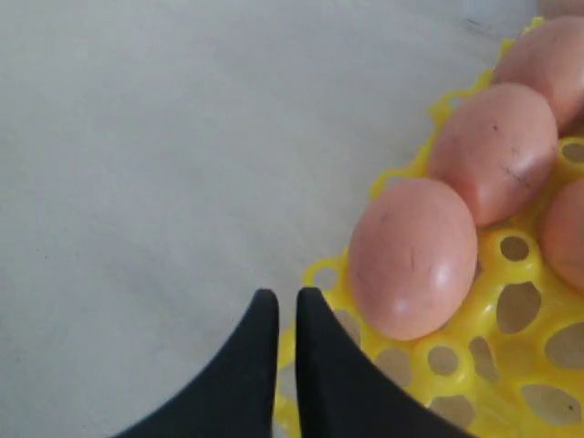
* **width of the egg at (412, 258):** 0.04 meters
* **camera range to the egg at (412, 258):** 0.14 meters
